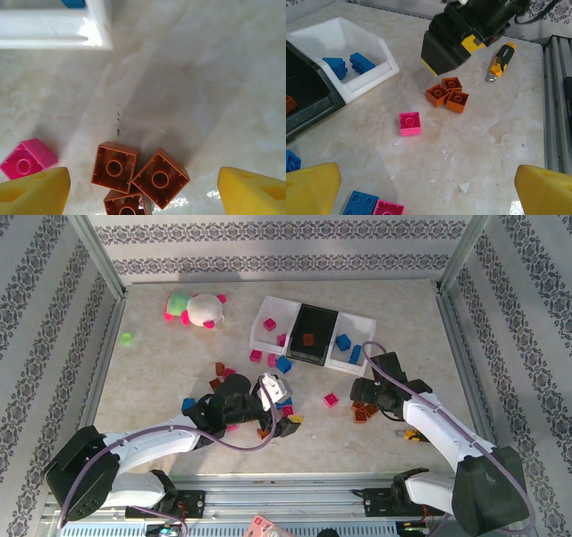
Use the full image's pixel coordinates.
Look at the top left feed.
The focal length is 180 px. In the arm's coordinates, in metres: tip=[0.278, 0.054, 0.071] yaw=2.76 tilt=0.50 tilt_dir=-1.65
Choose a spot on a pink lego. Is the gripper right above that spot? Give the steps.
Pink lego: pixel (27, 162)
Where the gripper would land: (152, 157)
Error right in the picture: about -0.108 m
Error up in the picture: about -0.008 m
Picture right, in the arm's axes = (cos(yaw), sin(yaw)) = (cos(2.76), sin(2.76)) = (-0.928, 0.372)
Picture up, in the arm's axes = (-sin(yaw), cos(yaw)) = (-0.372, -0.928)
Move = error right * picture right + error up * picture up = -0.108 * (-0.928, 0.372) + (-0.008) * (-0.372, -0.928) = (0.103, -0.033) m
Target = tip + move = (0.278, 0.054) + (0.103, -0.033) = (0.381, 0.021) m
Distance to move = sqrt(0.103^2 + (-0.033)^2) = 0.108 m
Lined up (within 0.02 m)? 0.108 >= 0.02, so no
